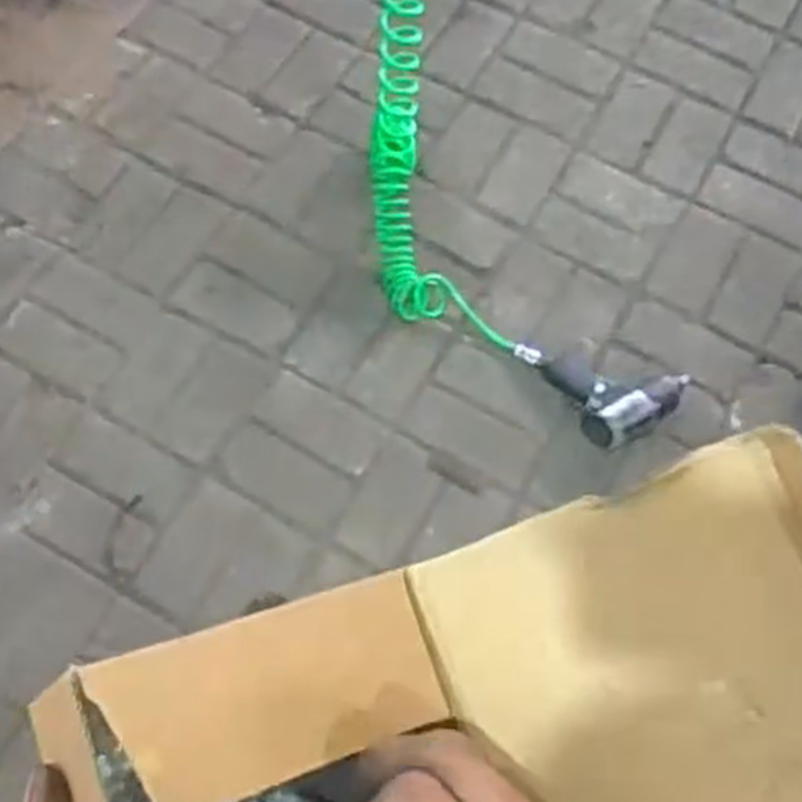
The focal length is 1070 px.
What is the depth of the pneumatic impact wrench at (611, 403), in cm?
163.2
